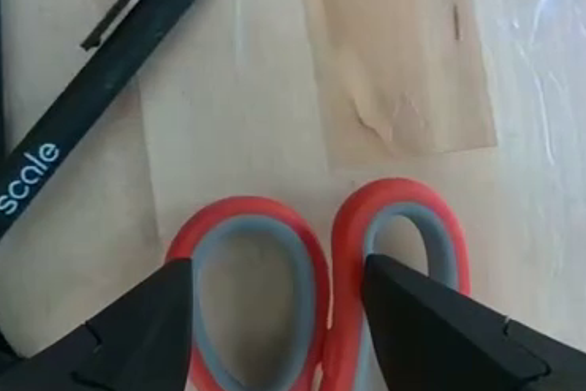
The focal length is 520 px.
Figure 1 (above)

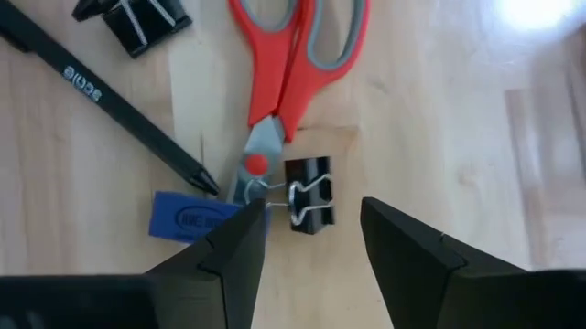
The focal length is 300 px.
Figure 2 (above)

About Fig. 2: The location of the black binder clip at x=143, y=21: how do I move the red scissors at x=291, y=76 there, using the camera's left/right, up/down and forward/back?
left: 0.064 m, then up: 0.021 m, then back: 0.010 m
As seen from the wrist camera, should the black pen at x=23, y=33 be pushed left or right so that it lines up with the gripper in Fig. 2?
right
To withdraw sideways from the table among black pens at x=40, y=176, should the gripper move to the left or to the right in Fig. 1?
right
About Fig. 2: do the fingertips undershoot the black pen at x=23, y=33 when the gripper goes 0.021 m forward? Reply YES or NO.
YES
